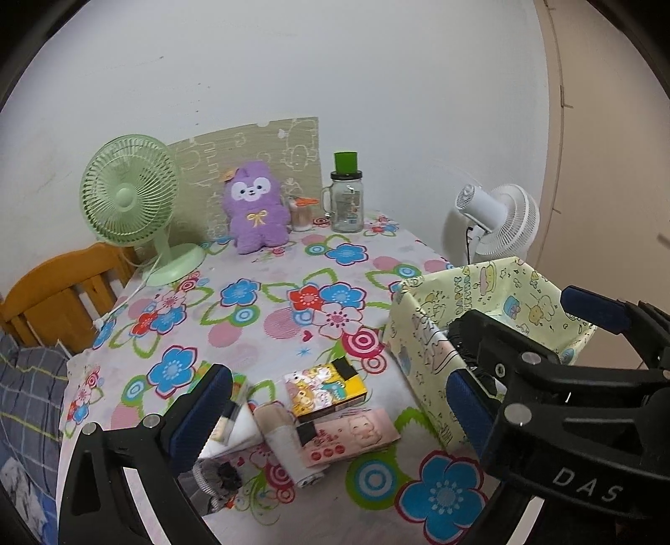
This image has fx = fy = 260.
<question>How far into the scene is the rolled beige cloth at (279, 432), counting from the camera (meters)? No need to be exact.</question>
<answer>0.21 m.</answer>
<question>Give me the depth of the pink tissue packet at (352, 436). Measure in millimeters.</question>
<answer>208 mm.</answer>
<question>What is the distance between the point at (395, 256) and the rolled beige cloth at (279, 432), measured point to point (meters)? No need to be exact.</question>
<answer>0.38 m.</answer>
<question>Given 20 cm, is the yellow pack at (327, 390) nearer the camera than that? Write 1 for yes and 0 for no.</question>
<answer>0</answer>
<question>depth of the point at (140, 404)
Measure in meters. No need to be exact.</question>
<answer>0.24 m.</answer>
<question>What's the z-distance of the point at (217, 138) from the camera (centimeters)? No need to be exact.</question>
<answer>50 cm.</answer>
